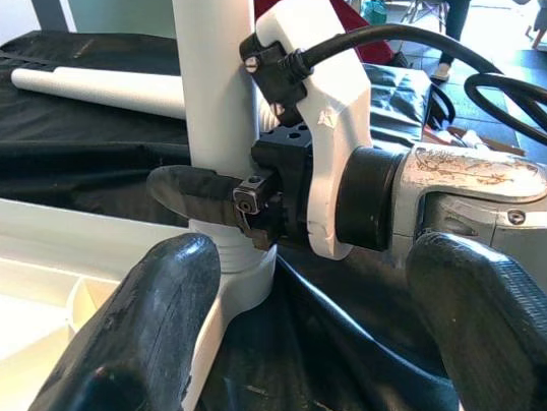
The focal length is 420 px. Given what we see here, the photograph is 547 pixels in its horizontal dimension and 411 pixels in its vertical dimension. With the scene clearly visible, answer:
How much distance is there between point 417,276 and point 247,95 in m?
0.127

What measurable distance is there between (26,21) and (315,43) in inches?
32.72

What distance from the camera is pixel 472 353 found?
0.074 m

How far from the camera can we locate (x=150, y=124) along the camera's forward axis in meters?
0.434

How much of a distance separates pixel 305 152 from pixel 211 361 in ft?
0.403

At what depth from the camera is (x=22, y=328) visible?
239 mm

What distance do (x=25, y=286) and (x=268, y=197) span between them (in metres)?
0.167

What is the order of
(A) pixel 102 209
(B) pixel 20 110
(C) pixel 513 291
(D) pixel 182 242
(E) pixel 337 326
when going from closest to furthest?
(C) pixel 513 291 → (D) pixel 182 242 → (E) pixel 337 326 → (A) pixel 102 209 → (B) pixel 20 110

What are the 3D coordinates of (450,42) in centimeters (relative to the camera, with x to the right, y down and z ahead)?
(7.1, -6.5, 16.4)

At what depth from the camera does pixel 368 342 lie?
22.9 cm

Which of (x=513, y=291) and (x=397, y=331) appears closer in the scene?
(x=513, y=291)

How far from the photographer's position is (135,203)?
0.345 m

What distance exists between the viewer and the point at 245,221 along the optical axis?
19.7 centimetres

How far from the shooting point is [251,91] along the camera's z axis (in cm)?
19.5

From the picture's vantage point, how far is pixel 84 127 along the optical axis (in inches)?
16.97

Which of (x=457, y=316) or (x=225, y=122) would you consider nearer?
(x=457, y=316)

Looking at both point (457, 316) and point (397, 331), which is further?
point (397, 331)

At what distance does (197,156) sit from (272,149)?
45 millimetres

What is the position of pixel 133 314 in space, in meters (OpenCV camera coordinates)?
(-0.022, 0.017, 0.065)

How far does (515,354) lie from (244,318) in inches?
7.86

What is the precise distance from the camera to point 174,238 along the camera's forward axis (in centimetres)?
9.5

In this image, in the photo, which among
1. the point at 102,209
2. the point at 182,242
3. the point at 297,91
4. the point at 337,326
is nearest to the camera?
the point at 182,242

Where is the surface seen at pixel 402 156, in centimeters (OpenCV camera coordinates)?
(5.6, -2.1, 18.0)
